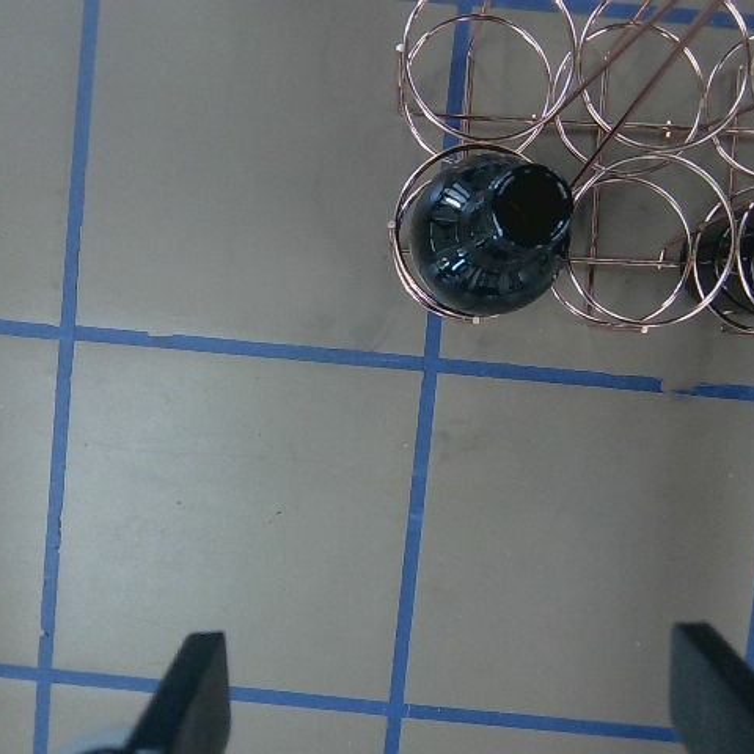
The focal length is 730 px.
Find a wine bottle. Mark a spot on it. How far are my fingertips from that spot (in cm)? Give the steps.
Where the fingertips would meet: pixel (445, 645), depth ≈ 16.0 cm
Wine bottle: pixel (492, 219), depth ≈ 22.8 cm
Ahead = object depth - fingertip depth = 22.8 - 16.0 = 6.8 cm
Right of the fingertips ≈ 1.9 cm
Down from the fingertips ≈ -10.8 cm
Straight-line distance = √(ahead² + right² + down²) = √(6.8² + 1.9² + (-10.8)²) = 12.9 cm
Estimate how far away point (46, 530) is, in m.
0.497
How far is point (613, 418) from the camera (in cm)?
48.4
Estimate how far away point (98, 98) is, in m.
0.477
